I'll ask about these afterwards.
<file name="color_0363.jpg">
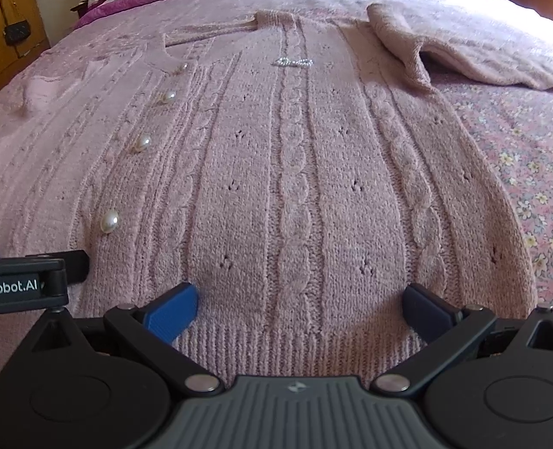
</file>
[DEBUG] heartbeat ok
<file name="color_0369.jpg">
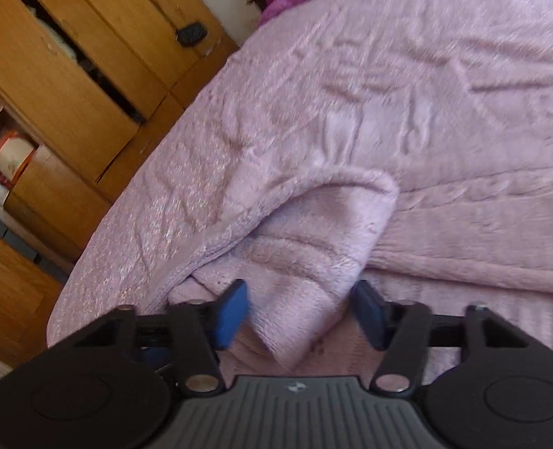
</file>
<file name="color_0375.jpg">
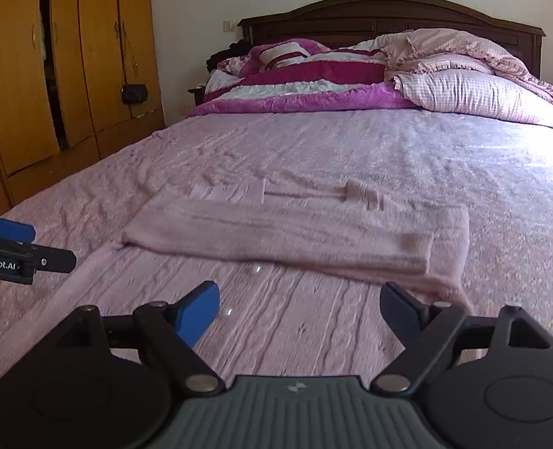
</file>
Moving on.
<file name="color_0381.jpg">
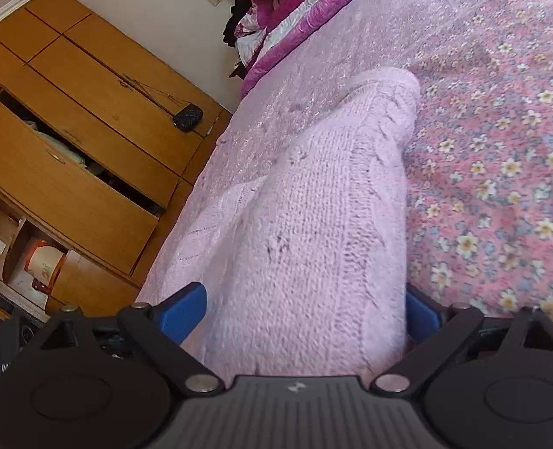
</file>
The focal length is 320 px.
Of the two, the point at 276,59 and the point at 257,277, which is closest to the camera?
the point at 257,277

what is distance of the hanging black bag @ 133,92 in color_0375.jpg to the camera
2.292 m

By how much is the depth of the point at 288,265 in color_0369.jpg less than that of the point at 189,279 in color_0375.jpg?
0.187 m

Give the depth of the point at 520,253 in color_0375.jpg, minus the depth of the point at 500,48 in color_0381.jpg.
0.163 m

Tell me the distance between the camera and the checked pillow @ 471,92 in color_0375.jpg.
1.019 m

